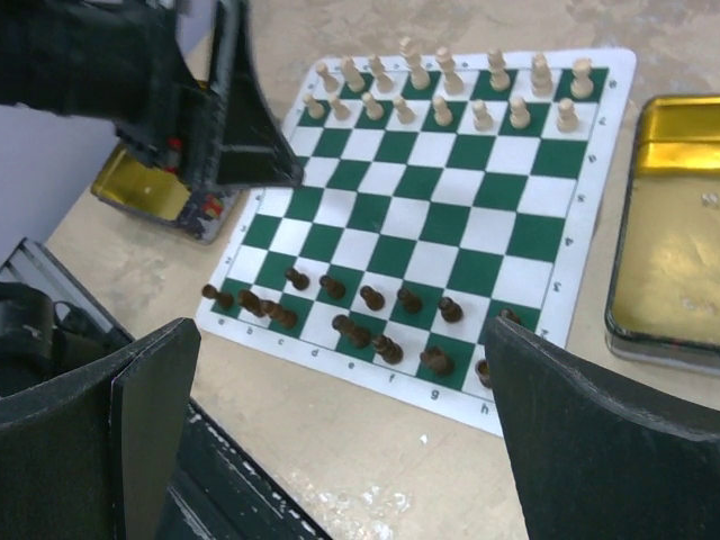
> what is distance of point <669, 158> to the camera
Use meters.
0.358 meters
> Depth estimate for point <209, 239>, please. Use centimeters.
51.4 centimeters
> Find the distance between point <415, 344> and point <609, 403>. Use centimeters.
30.3 centimeters
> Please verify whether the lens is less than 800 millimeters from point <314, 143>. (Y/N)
Y
